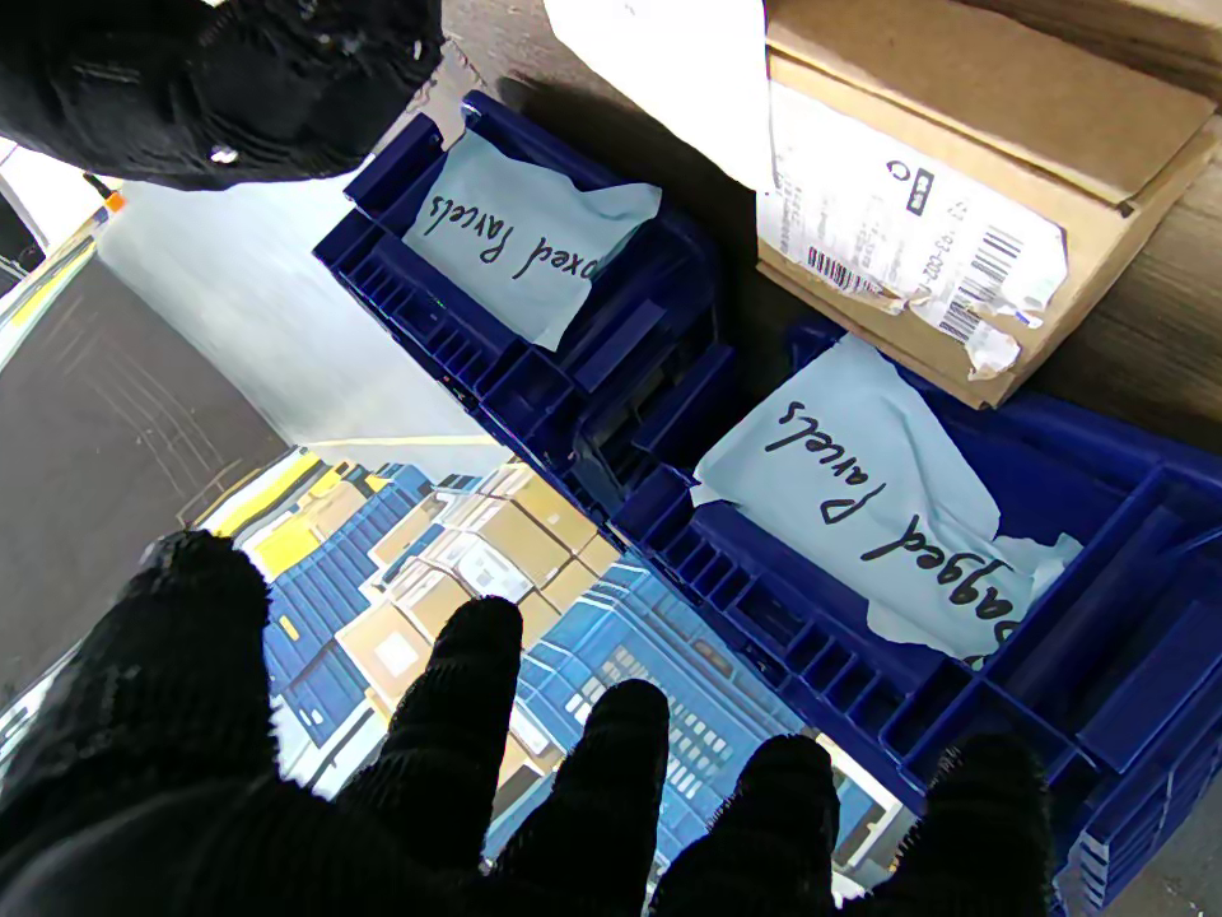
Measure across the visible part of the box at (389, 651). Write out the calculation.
Physical span: about 5.9 cm
Edge pixels: (361, 672), (418, 630)
Span in the image = sqrt((418 - 361)^2 + (672 - 630)^2) = 71 px
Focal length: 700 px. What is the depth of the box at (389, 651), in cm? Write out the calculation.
Distance = focal length * physical span / span in the image = 700 * 5.9 / 71 = 58.2 cm
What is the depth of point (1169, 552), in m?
0.213
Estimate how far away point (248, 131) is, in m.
0.147
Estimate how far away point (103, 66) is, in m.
0.137
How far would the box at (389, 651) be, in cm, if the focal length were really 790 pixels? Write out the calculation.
Distance = focal length * physical span / span in the image = 790 * 5.9 / 71 = 65.6 cm
